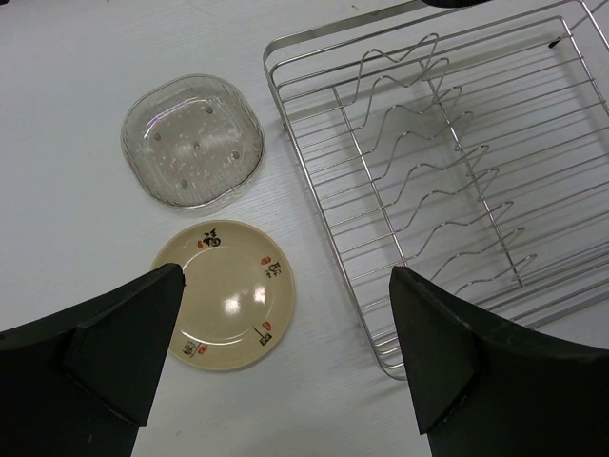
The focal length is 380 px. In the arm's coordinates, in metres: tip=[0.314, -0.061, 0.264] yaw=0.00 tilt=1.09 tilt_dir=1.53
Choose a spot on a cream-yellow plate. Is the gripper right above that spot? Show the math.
Cream-yellow plate: pixel (238, 300)
Spot straight below the gripper: (274, 296)
Error right in the image ≈ -0.037 m
Error up in the image ≈ -0.005 m
Image right, in the arm's axes = (cos(yaw), sin(yaw)) = (cos(0.00), sin(0.00)) = (1.000, 0.000)
Image up, in the arm's axes = (-sin(yaw), cos(yaw)) = (0.000, 1.000)
Move = error right * image right + error up * image up = -0.037 * (1.000, 0.000) + (-0.005) * (0.000, 1.000) = (-0.037, -0.005) m
Goal = tip + move = (0.314, -0.061) + (-0.037, -0.005) = (0.277, -0.066) m
Length of the move = sqrt((-0.037)^2 + (-0.005)^2) = 0.037 m
Lined up (within 0.02 m)? 0.037 >= 0.02, so no
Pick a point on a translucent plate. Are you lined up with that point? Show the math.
Translucent plate: pixel (193, 138)
Spot straight below the gripper: (274, 296)
Error right in the image ≈ -0.093 m
Error up in the image ≈ 0.173 m
Image right, in the arm's axes = (cos(yaw), sin(yaw)) = (cos(0.00), sin(0.00)) = (1.000, 0.000)
Image up, in the arm's axes = (-sin(yaw), cos(yaw)) = (0.000, 1.000)
Move = error right * image right + error up * image up = -0.093 * (1.000, 0.000) + 0.173 * (0.000, 1.000) = (-0.093, 0.173) m
Goal = tip + move = (0.314, -0.061) + (-0.093, 0.173) = (0.221, 0.112) m
Length of the move = sqrt((-0.093)^2 + 0.173^2) = 0.196 m
Lined up (within 0.02 m)? 0.196 >= 0.02, so no
